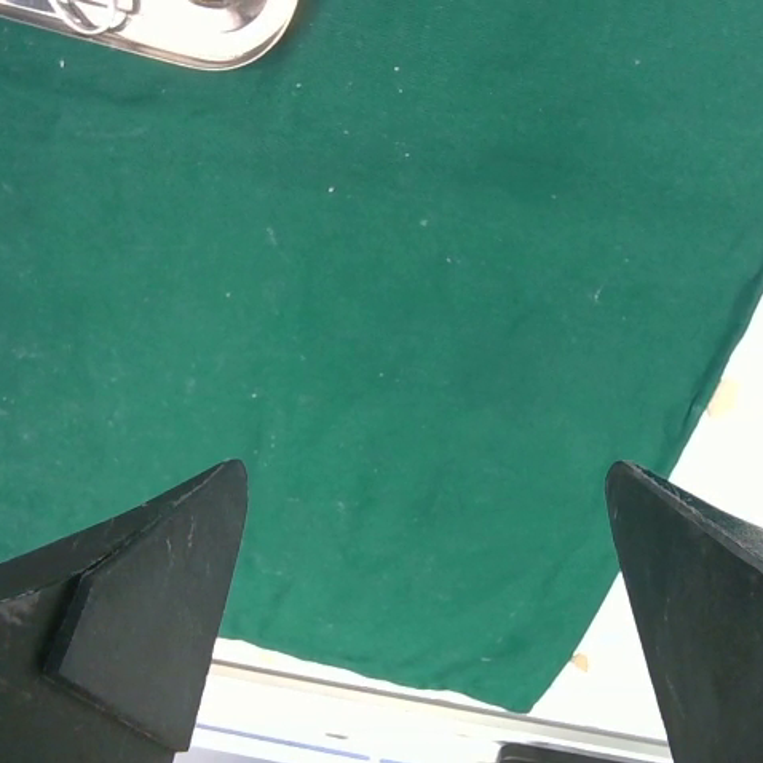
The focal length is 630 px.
Prompt: Is the tray at <209, 34> within a radius of 0.3 m around the gripper fingertips?
Options: Yes | No
Response: Yes

Prompt: Is the cloth at <388, 240> on the left or right of the gripper as seen in the photo?
Options: right | left
Response: left

Prompt: Please report the distance between the lens and the cloth at <388, 240>.
Options: 0.092 m | 0.149 m | 0.240 m
Response: 0.240 m

